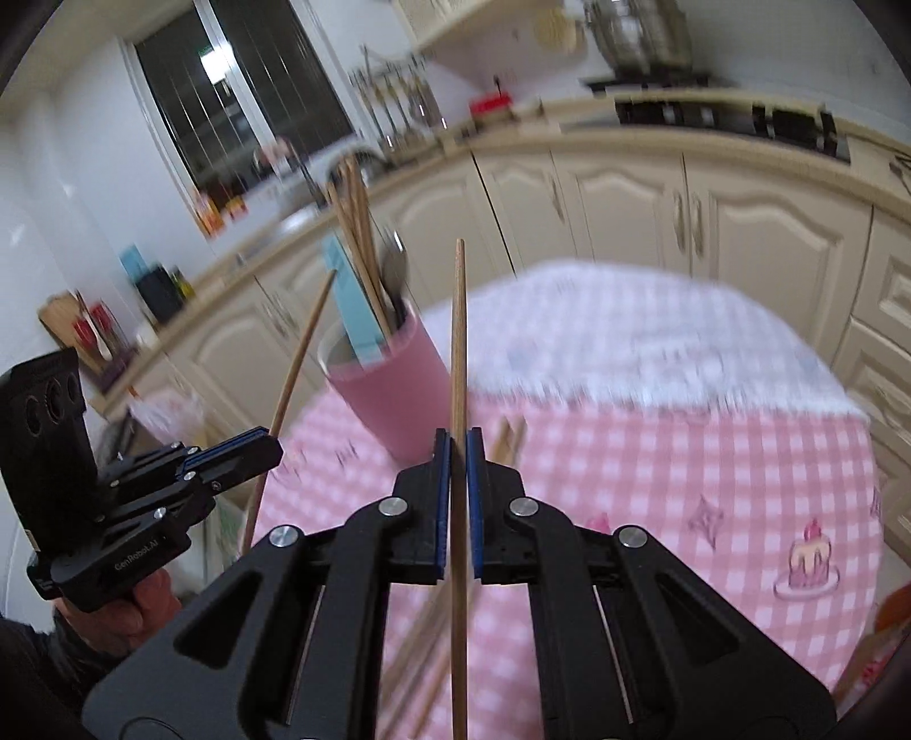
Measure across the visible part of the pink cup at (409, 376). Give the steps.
Physical span ≈ 7.6 cm
Endpoints: (351, 408), (442, 359)
Span in pixels = √((442 - 351)² + (408 - 359)²) = 103 px
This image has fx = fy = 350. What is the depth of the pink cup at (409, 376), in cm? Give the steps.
Depth = focal length × physical span / span in pixels = 350 × 7.6 / 103 = 25.8 cm
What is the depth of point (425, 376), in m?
0.25
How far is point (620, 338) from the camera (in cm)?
29.4
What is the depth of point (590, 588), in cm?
4.9
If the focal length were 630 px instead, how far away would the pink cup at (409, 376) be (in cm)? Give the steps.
Depth = focal length × physical span / span in pixels = 630 × 7.6 / 103 = 46.5 cm
